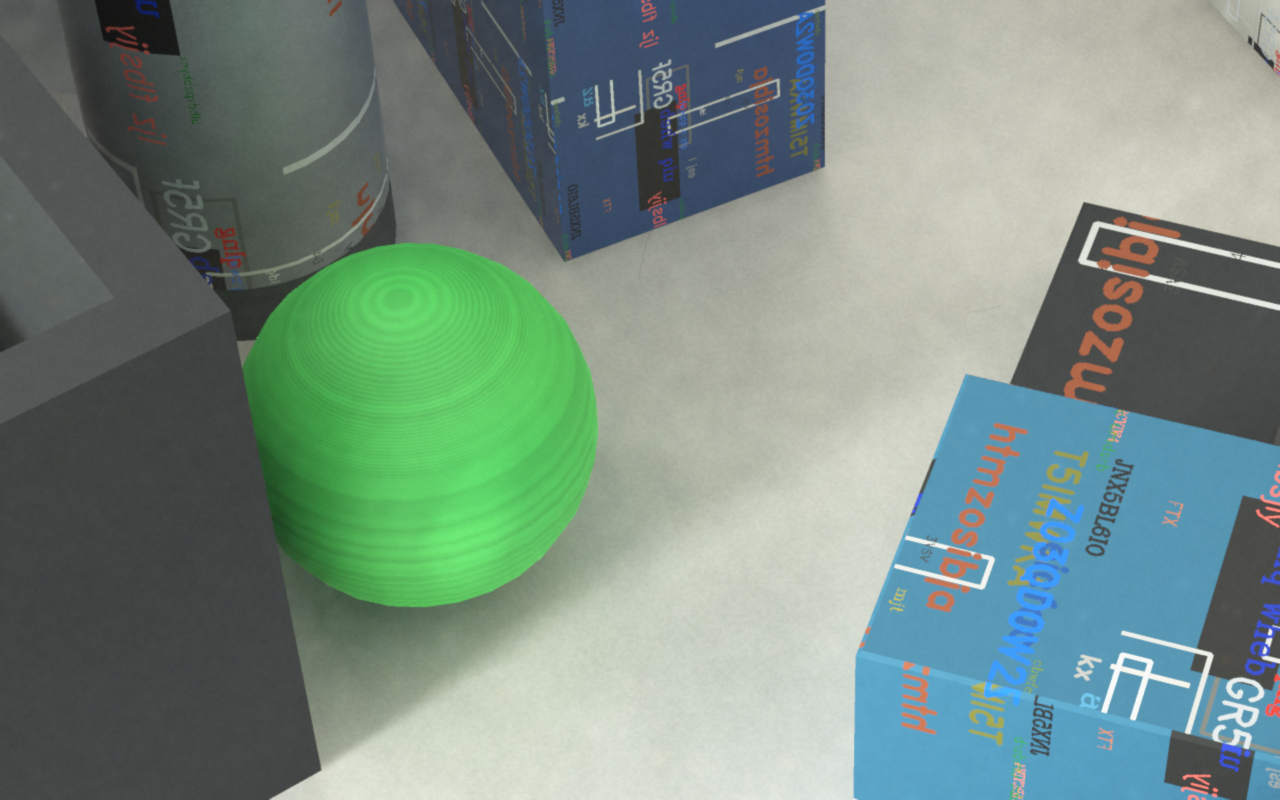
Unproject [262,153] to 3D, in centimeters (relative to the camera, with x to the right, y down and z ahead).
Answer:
(-7.2, -4.7, 60.8)

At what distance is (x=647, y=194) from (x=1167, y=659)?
19.9 centimetres

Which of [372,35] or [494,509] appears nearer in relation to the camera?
[494,509]

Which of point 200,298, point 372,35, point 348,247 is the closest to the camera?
point 200,298

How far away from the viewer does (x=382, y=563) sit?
1.836ft

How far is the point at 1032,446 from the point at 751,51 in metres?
0.146

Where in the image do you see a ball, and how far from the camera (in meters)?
(420,424), 0.549 meters

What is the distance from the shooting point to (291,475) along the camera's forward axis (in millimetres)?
557

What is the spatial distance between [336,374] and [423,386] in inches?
0.62

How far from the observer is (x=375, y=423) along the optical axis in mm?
549

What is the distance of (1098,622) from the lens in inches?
19.48

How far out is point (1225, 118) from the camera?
676 mm

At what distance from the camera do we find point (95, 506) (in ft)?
1.616

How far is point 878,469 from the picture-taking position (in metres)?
0.614

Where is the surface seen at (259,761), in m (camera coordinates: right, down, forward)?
(-0.067, 0.064, 0.559)

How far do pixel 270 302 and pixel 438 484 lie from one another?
0.101 m

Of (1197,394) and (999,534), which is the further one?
(1197,394)

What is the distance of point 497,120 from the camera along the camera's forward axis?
664 mm
